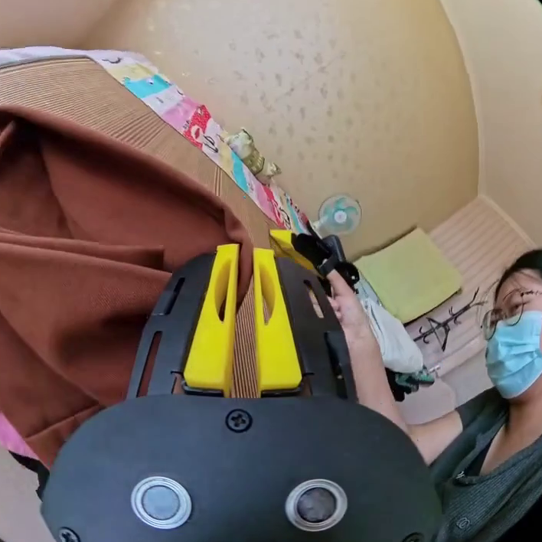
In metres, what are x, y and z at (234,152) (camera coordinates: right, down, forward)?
(-0.230, -0.774, 1.274)

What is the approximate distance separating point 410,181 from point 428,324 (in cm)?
175.2

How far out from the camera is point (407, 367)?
0.825 metres

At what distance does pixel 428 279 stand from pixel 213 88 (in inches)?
115.68

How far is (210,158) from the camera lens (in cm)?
83.5

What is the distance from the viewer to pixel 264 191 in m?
1.414

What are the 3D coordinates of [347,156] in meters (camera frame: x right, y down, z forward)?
(0.706, -0.995, 1.700)

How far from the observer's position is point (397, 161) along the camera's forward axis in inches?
70.39

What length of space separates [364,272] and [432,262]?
3.039ft

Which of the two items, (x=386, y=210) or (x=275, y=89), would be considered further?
(x=386, y=210)

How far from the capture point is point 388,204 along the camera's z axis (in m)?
2.200

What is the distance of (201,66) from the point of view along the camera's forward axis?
99.5 centimetres

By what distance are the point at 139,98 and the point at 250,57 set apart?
98.6 cm

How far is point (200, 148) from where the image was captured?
31.69 inches

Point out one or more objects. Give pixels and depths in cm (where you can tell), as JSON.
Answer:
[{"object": "fan", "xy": [337, 213], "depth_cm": 186.3}, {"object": "colourful patchwork sheet", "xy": [184, 116], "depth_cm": 86.4}, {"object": "brown pants", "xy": [56, 261]}, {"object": "small pillow", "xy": [251, 152], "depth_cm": 132.0}, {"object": "person", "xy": [521, 350]}]

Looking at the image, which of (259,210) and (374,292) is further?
(374,292)

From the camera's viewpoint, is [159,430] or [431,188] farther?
[431,188]

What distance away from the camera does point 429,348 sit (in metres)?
2.223
